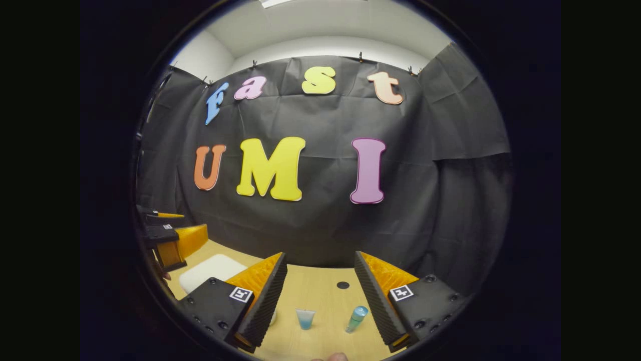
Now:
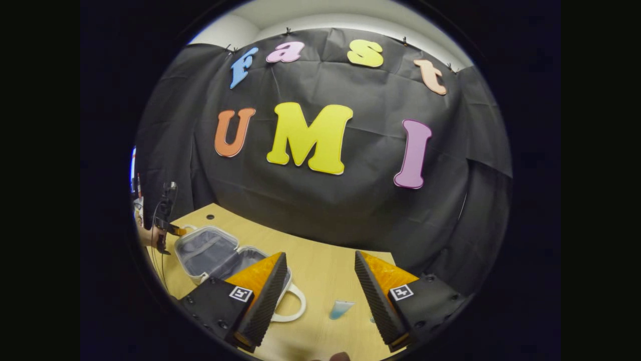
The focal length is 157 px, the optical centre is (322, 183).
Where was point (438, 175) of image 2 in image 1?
[402, 184]
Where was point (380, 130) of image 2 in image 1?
[332, 154]
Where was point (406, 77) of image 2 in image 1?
[358, 96]
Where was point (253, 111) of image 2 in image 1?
[224, 148]
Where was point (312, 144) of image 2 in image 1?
[272, 175]
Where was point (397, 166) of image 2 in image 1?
[352, 185]
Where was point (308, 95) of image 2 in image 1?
[267, 130]
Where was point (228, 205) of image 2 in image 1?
[210, 234]
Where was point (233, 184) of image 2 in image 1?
[211, 215]
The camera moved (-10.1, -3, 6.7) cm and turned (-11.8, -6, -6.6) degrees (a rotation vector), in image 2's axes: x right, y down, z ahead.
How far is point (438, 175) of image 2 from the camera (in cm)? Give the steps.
Same point in image 1: (402, 184)
Lens distortion: too large to triangulate
Estimated depth ≈ 61.6 cm
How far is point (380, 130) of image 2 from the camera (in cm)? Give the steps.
Same point in image 1: (332, 154)
Lens distortion: too large to triangulate
Estimated depth ≈ 60.4 cm
